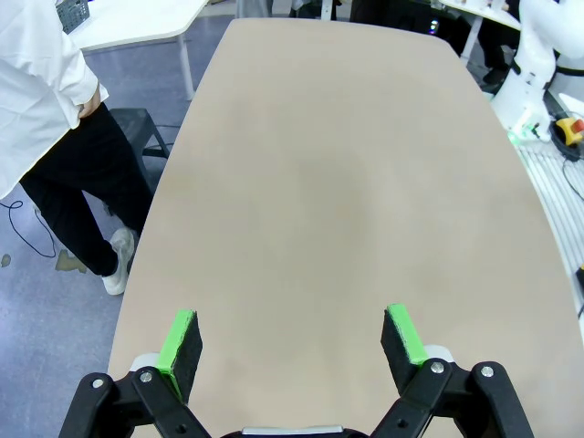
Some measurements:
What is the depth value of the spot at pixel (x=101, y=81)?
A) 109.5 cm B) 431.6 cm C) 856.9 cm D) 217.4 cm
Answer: D) 217.4 cm
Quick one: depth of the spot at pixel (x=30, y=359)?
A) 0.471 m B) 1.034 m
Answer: B) 1.034 m
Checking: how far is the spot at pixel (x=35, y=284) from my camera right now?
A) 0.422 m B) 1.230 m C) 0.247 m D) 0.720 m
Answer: B) 1.230 m
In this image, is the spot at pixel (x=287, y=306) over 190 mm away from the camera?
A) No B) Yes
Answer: B) Yes
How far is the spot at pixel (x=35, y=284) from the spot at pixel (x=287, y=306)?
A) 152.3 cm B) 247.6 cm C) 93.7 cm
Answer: A) 152.3 cm
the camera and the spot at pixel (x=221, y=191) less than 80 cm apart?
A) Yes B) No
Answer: A) Yes
